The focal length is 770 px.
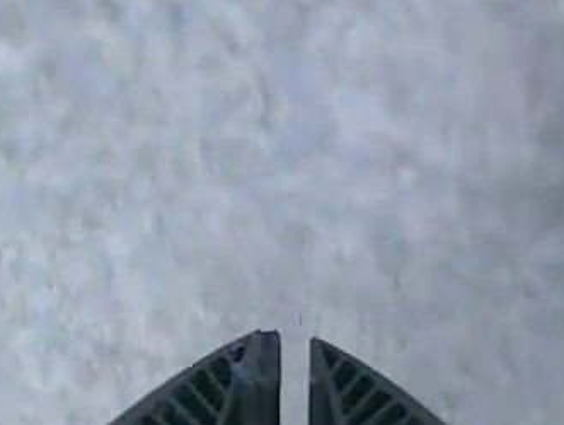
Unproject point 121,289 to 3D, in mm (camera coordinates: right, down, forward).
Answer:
(-57, 28, 280)

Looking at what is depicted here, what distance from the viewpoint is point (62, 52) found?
279mm

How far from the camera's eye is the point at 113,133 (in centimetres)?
27.9

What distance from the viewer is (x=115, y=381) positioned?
0.920 feet

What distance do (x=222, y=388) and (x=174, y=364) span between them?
166 millimetres

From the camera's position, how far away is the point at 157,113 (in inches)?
10.99

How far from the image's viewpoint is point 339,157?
27.9 cm

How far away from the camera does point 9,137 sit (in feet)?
0.918

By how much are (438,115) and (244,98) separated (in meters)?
0.071

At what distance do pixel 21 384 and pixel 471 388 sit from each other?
0.532ft

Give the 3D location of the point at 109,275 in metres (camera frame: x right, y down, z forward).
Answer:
(-0.061, 0.023, 0.280)

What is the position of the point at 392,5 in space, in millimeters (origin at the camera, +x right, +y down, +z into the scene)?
(40, -75, 279)

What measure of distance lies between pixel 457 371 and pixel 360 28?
13.1 cm

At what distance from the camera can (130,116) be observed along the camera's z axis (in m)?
0.279

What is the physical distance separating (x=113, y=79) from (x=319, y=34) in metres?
0.075

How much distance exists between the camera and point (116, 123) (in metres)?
0.279

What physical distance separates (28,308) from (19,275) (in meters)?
0.012

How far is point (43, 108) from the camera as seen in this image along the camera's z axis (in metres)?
0.279
